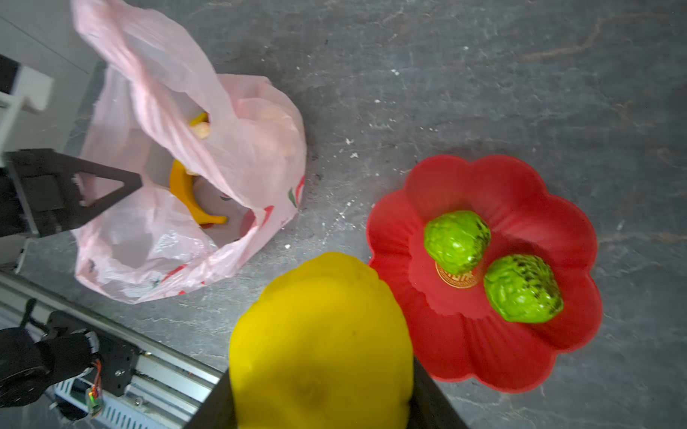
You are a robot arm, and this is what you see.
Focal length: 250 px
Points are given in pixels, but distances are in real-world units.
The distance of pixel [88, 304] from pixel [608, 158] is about 83cm.
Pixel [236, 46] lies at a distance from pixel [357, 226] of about 39cm.
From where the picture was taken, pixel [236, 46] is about 46cm away.
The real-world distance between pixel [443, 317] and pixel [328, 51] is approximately 43cm.
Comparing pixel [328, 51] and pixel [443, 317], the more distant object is pixel [328, 51].
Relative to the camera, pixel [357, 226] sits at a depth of 38cm.
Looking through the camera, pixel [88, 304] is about 43cm away.
